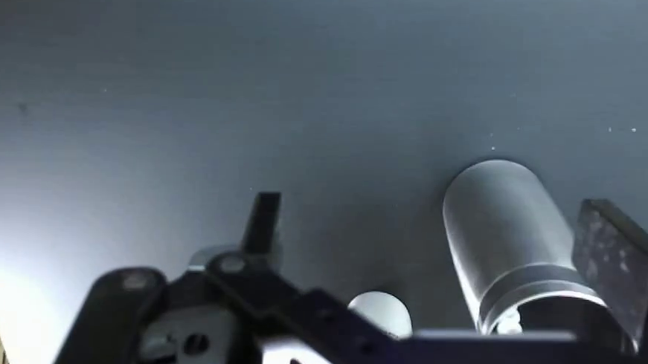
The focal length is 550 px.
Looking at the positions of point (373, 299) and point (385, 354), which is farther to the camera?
point (373, 299)

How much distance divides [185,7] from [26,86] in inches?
7.49

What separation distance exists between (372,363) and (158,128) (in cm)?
50.0

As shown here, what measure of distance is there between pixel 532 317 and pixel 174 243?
389mm

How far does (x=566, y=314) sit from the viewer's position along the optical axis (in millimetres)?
306

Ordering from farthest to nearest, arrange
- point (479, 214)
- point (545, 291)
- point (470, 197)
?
point (470, 197) > point (479, 214) > point (545, 291)

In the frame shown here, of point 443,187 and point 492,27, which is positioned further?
point 443,187

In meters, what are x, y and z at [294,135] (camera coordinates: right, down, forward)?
(-0.029, -0.045, 0.527)

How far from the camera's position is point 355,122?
0.51 m

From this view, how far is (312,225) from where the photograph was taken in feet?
1.82

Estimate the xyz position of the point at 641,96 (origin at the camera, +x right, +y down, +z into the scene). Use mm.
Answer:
(278, -75, 471)

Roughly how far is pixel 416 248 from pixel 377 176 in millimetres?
85

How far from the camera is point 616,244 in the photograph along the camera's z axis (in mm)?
139

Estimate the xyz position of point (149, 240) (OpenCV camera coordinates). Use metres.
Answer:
(-0.186, 0.062, 0.588)

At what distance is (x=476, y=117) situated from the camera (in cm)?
49.7

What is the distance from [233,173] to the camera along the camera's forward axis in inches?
21.60

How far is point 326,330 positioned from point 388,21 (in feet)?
1.41

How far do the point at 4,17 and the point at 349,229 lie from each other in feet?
1.31

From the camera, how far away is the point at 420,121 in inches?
19.89

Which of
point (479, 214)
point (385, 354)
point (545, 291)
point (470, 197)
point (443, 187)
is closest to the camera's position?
point (385, 354)

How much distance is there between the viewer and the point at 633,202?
1.653 ft

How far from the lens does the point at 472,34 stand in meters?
0.47

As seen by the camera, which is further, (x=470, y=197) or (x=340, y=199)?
(x=340, y=199)
